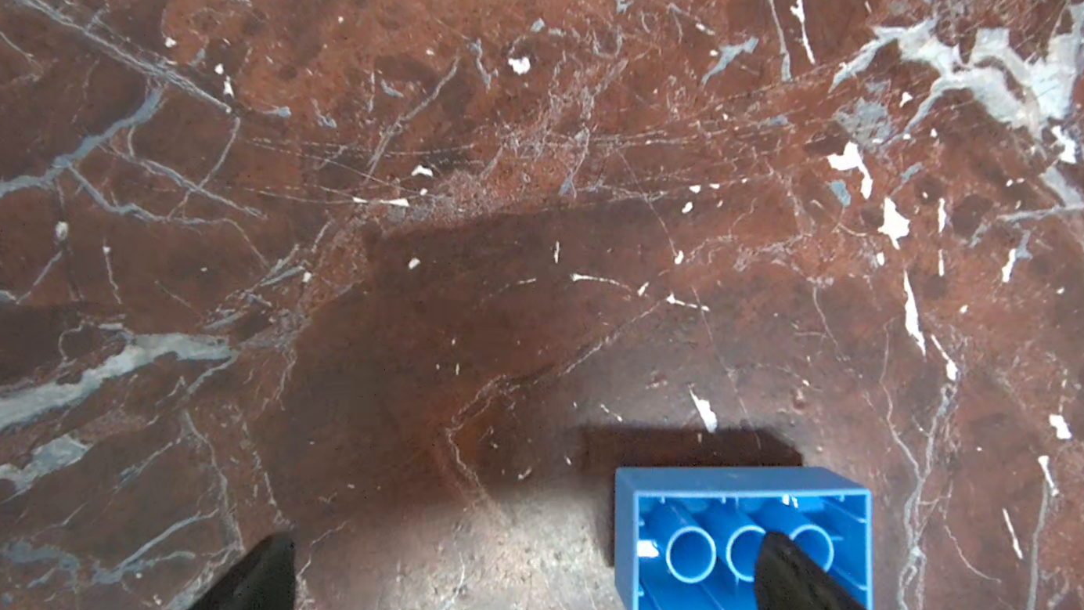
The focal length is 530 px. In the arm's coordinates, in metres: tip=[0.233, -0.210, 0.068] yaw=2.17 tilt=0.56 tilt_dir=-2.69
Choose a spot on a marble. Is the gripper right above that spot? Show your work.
Marble: at (507, 124)
Where the gripper would land: (500, 471)
Error right in the picture ≈ 0.002 m
Error up in the picture ≈ 0.095 m
Picture right, in the arm's axes = (cos(yaw), sin(yaw)) = (cos(2.17), sin(2.17)) = (-0.564, 0.826)
Picture up, in the arm's axes = (-sin(yaw), cos(yaw)) = (-0.826, -0.564)
Move = error right × picture right + error up × picture up = 0.002 × (-0.564, 0.826) + 0.095 × (-0.826, -0.564) = (-0.080, -0.052) m
Goal = tip + move = (0.233, -0.210) + (-0.080, -0.052) = (0.153, -0.262) m
Distance to move = √((-0.080)² + (-0.052)²) = 0.095 m
Lined up (within 0.02 m)? 0.095 ≥ 0.02, so no
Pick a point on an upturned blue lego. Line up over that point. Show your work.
Upturned blue lego: at (693, 551)
Where the gripper would land: (500, 471)
Error right in the picture ≈ 0.050 m
Error up in the picture ≈ -0.016 m
Picture right, in the arm's axes = (cos(yaw), sin(yaw)) = (cos(2.17), sin(2.17)) = (-0.564, 0.826)
Picture up, in the arm's axes = (-sin(yaw), cos(yaw)) = (-0.826, -0.564)
Move = error right × picture right + error up × picture up = 0.050 × (-0.564, 0.826) + (-0.016) × (-0.826, -0.564) = (-0.015, 0.050) m
Goal = tip + move = (0.233, -0.210) + (-0.015, 0.050) = (0.218, -0.160) m
Distance to move = √((-0.015)² + 0.050²) = 0.052 m
Lined up to begin with (within 0.02 m)? 0.052 ≥ 0.02, so no
